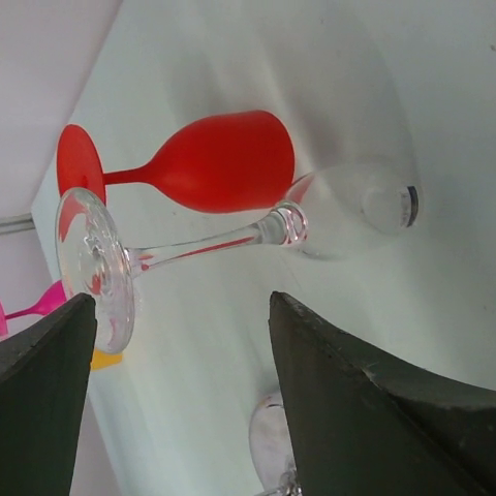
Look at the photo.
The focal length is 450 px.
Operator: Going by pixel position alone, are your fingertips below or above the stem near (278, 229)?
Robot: In the image, the fingertips are below the stem near (278, 229).
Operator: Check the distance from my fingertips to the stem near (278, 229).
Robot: It measures 10.4 cm.
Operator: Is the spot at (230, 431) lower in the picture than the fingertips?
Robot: Yes.
